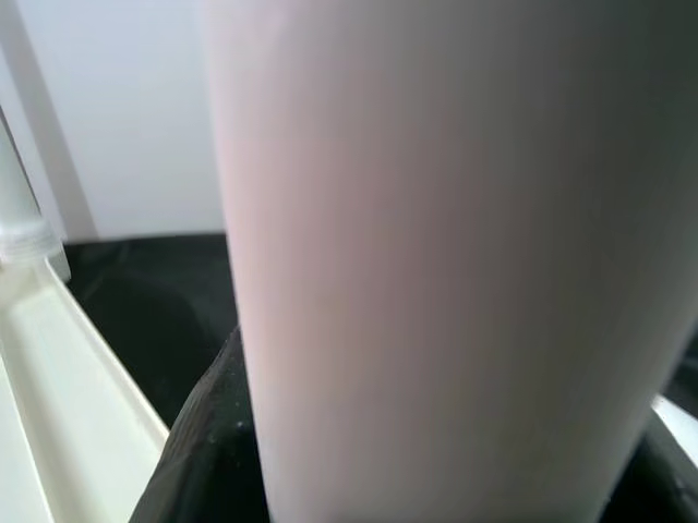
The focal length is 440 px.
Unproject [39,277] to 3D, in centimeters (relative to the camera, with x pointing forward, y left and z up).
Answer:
(44.2, 31.1, -2.2)

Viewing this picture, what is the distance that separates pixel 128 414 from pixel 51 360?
0.11 m

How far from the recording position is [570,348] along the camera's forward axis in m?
0.05

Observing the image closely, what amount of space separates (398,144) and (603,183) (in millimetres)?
21

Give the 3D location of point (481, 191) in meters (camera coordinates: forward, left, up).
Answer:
(0.045, -0.013, 0.007)

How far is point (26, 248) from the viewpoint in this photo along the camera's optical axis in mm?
433

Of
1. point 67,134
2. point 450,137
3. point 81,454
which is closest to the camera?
point 450,137

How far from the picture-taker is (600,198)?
0.147 feet

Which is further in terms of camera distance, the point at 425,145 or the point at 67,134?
the point at 67,134

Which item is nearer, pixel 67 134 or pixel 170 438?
pixel 170 438

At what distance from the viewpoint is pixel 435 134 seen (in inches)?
1.71

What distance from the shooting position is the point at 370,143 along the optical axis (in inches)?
1.76

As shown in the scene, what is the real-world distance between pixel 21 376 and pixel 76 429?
0.09m

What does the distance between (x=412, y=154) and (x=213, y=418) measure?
0.145 feet

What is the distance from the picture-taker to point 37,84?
1.505 feet

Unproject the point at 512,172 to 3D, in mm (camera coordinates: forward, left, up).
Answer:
(44, -16, 8)

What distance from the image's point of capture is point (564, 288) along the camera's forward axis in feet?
0.16

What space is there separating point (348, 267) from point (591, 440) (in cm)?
4.1

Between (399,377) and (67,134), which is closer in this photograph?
(399,377)

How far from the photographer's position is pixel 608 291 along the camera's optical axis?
1.93 inches

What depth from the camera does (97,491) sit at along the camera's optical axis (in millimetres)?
240

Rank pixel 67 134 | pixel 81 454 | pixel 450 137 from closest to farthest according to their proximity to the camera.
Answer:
pixel 450 137
pixel 81 454
pixel 67 134

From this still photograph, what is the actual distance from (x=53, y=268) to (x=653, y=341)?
53.4 centimetres
